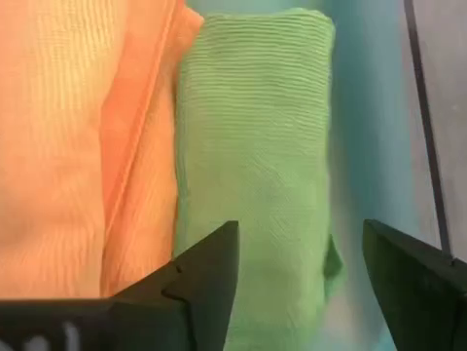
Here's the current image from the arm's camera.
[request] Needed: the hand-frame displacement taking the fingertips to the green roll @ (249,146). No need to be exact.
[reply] Left: 2 centimeters, up: 2 centimeters and forward: 5 centimeters.
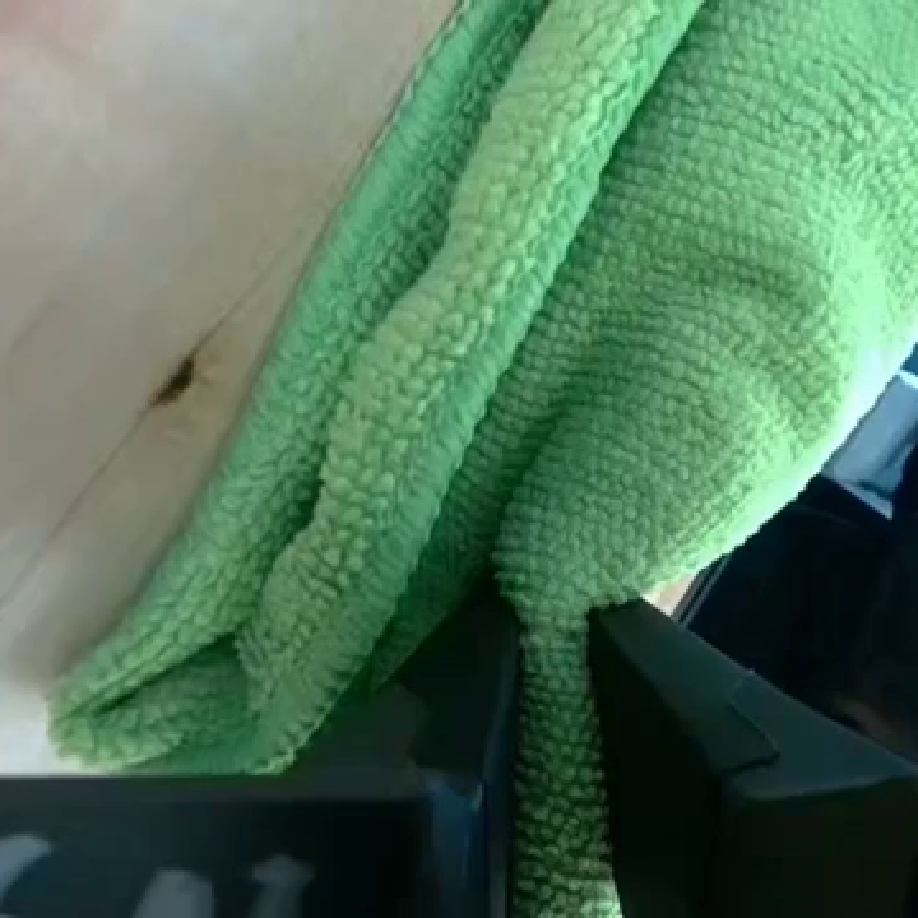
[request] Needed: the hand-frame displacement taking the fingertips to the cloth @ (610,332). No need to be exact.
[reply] Right: 1 centimeter, up: 4 centimeters and forward: 0 centimeters.
